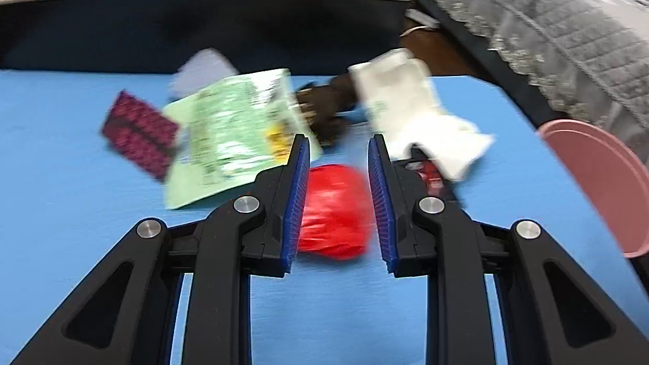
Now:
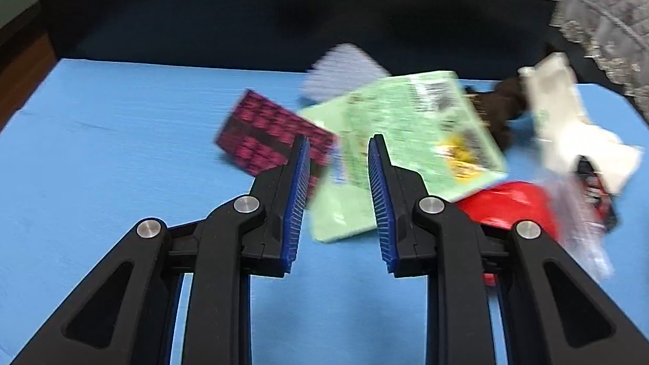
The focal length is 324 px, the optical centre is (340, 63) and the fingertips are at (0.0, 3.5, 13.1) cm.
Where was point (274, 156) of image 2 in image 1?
[143, 142]
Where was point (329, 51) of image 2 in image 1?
[192, 56]
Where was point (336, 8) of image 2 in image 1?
[207, 18]
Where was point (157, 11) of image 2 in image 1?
[62, 26]
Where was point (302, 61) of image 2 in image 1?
[174, 65]
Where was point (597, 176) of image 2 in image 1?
[430, 163]
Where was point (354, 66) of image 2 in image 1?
[210, 67]
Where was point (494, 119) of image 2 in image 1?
[321, 111]
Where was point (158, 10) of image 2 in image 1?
[63, 26]
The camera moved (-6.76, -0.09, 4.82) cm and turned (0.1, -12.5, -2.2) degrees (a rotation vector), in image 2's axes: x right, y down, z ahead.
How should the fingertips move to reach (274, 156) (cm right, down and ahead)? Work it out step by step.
In image 1: (143, 142)
Lens distortion: too large to triangulate
Depth ≈ 19.9 cm
Right of the camera ≈ -4.2 cm
Down from the camera ≈ 6.0 cm
Offset = (right, down, depth) - fingertips = (-4.2, 6.0, 19.9) - (0.0, 3.5, 13.1) = (-4.2, 2.5, 6.8) cm
If I closed now, would that point be between the fingertips? no
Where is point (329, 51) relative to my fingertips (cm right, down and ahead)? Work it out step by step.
In image 1: (192, 56)
Lens distortion: too large to triangulate
Depth ≈ 28.7 cm
Right of the camera = (x - centre x) * depth / focal length = (329 - 340) * 28.7 / 324 = -1.0 cm
Down from the camera = (y - centre y) * depth / focal length = (51 - 63) * 28.7 / 324 = -1.1 cm
Offset = (right, down, depth) - fingertips = (-1.0, -1.1, 28.7) - (0.0, 3.5, 13.1) = (-1.0, -4.6, 15.6) cm
If I closed now, would that point be between the fingertips? no
